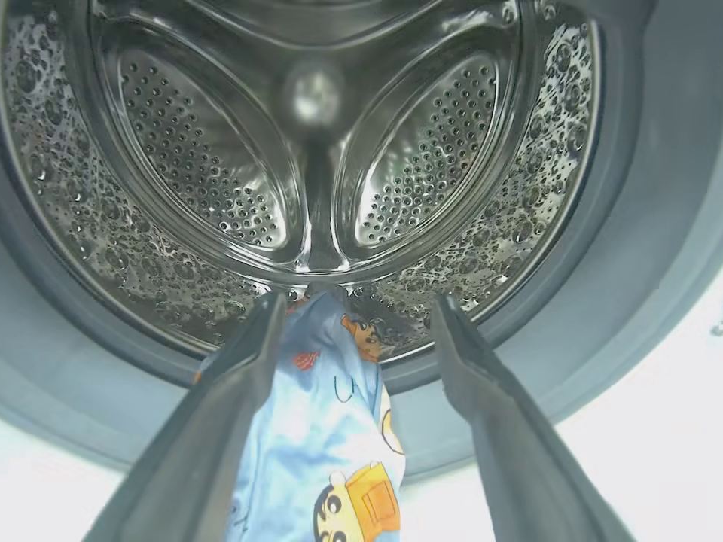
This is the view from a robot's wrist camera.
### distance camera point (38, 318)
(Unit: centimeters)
17

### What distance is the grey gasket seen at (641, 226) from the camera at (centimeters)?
16

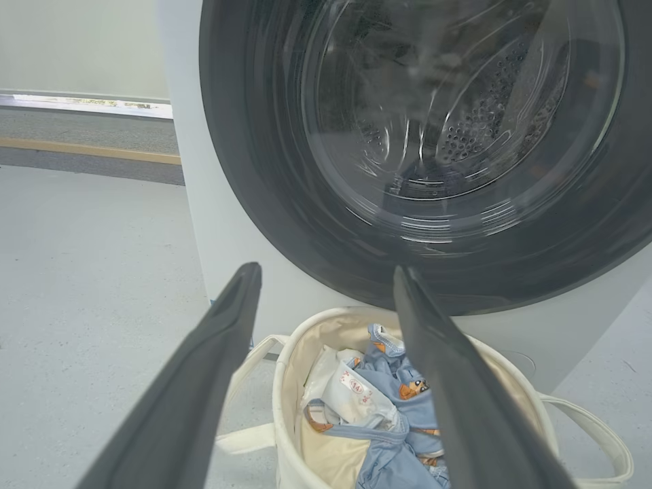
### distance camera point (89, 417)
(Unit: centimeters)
54

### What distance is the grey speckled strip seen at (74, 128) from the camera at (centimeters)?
128

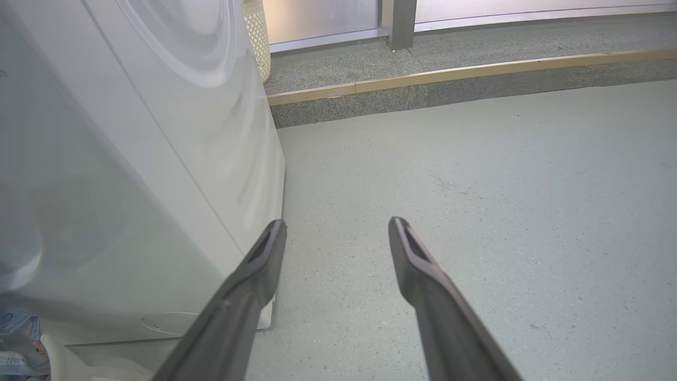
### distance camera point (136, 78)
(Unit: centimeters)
19

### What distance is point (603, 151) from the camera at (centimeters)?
66

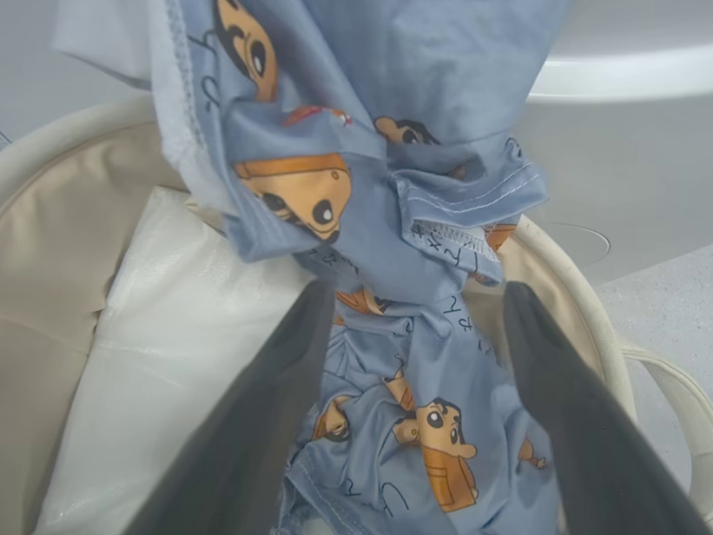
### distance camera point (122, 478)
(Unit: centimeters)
23

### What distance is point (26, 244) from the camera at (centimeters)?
23

